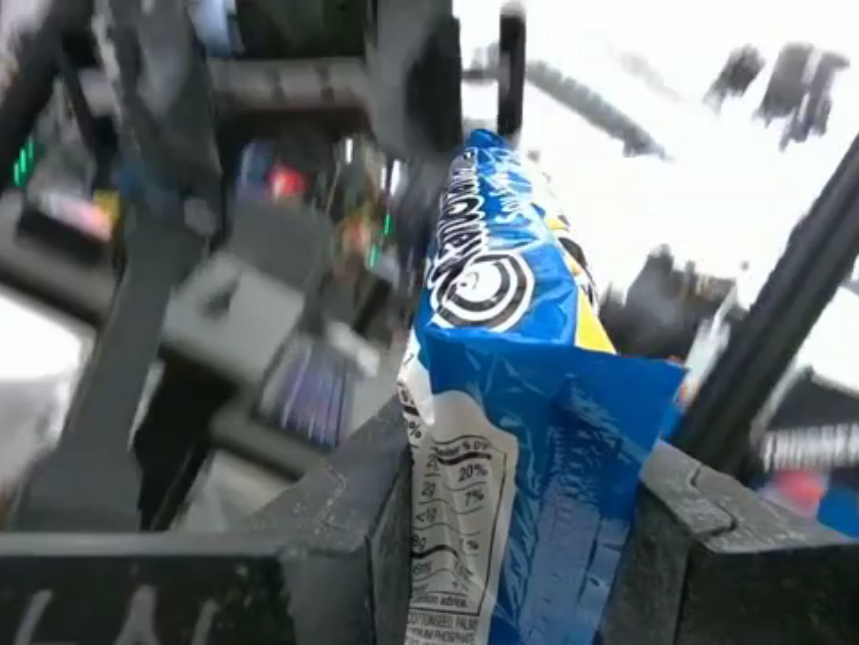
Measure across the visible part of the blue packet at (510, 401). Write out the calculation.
Physical size: about 3.4 cm
Edge pixels: (399, 376), (659, 436)
Size in the image = sqrt((659 - 399)^2 + (436 - 376)^2) = 267 px
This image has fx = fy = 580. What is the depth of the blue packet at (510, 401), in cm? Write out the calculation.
Depth = focal length * physical size / size in the image = 580 * 3.4 / 267 = 7.4 cm
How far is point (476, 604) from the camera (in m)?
0.086
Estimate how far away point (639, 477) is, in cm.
7.4
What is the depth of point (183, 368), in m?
0.763
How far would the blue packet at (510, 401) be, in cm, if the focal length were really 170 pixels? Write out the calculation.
Depth = focal length * physical size / size in the image = 170 * 3.4 / 267 = 2.2 cm
